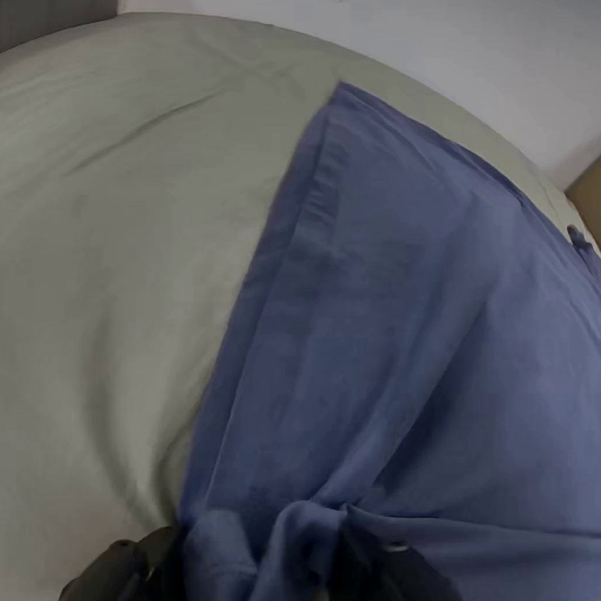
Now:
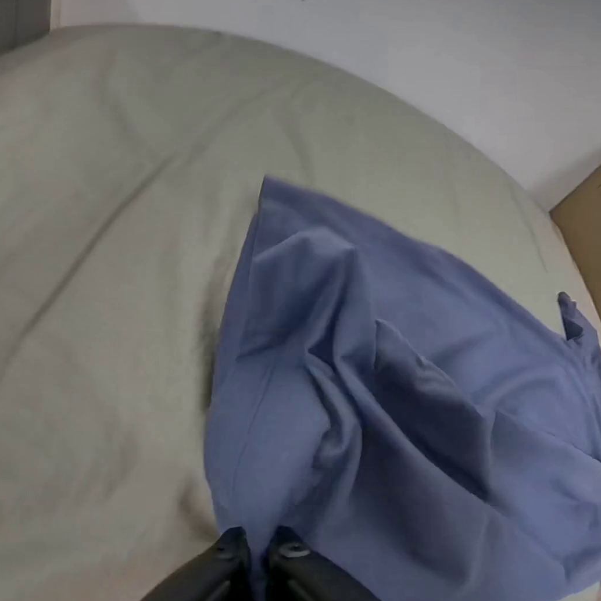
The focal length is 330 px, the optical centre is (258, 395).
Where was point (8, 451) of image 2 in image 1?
[163, 147]
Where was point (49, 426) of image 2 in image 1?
[197, 142]
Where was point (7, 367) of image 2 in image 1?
[164, 122]
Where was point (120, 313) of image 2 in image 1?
[243, 115]
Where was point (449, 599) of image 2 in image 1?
[510, 335]
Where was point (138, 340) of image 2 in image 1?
[257, 125]
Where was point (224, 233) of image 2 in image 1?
[303, 104]
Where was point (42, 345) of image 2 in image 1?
[191, 117]
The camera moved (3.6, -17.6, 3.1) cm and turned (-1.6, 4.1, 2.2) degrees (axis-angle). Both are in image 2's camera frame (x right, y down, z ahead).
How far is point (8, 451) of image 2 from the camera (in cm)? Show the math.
Match in image 1: (163, 147)
Lens distortion: too large to triangulate
Depth by eye ≈ 11.8 cm
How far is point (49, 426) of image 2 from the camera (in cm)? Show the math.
Match in image 1: (197, 142)
Lens distortion: too large to triangulate
Depth by eye ≈ 12.7 cm
